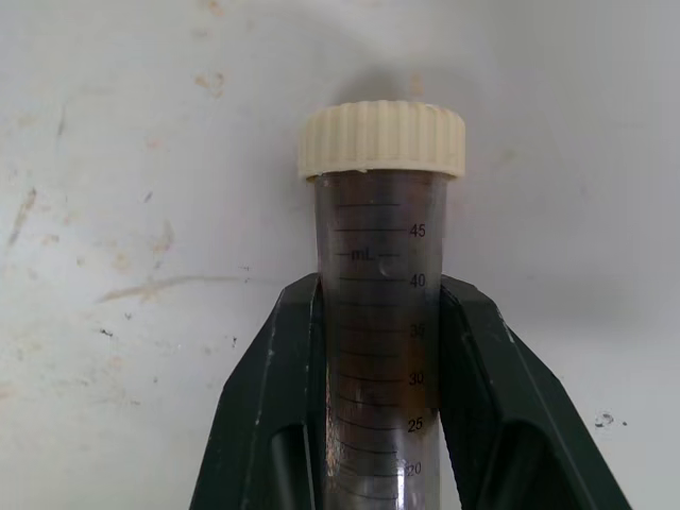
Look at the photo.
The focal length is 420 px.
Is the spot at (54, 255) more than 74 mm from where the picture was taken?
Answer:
yes
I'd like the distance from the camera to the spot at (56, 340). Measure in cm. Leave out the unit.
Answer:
11.1
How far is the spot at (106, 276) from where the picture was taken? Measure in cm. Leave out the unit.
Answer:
10.9
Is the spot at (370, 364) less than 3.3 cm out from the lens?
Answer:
no
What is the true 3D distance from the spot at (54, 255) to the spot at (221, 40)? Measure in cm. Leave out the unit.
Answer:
7.0
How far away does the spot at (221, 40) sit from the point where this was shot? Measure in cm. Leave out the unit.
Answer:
10.0
